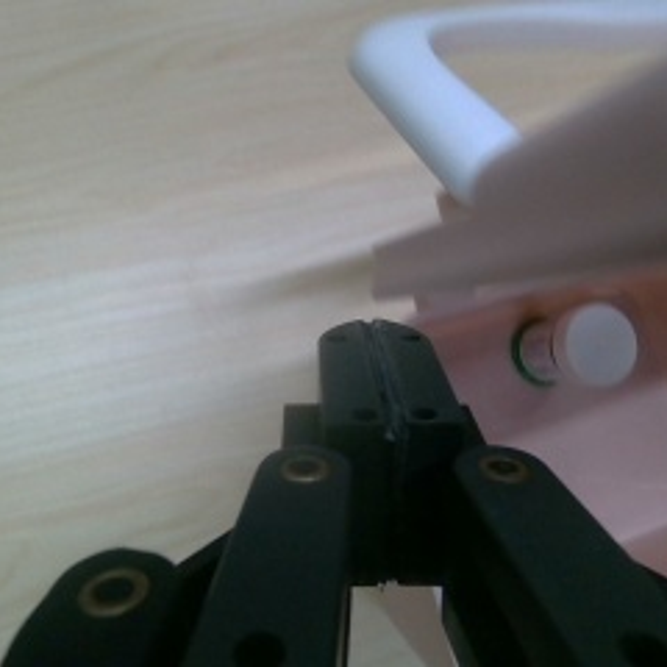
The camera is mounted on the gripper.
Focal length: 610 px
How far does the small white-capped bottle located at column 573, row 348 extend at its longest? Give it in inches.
2.5 in or so.

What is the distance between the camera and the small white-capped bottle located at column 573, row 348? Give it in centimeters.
29.2 cm from the camera.

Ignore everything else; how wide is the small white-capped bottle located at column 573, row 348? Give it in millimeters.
35 mm wide.

